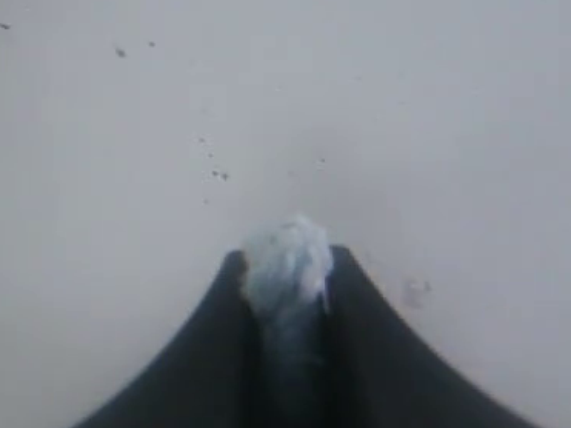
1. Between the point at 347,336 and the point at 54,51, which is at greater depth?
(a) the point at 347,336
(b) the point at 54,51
b
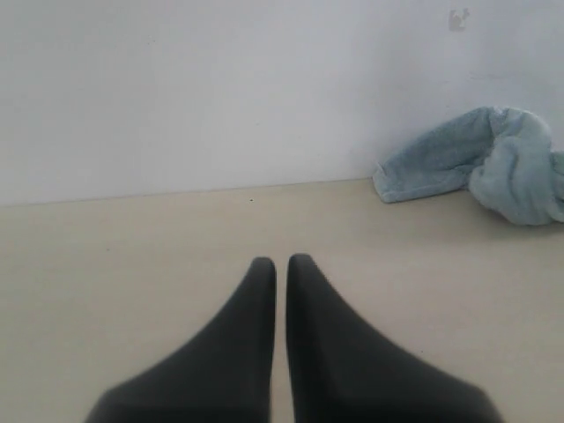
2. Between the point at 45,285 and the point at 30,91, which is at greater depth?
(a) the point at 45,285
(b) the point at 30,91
b
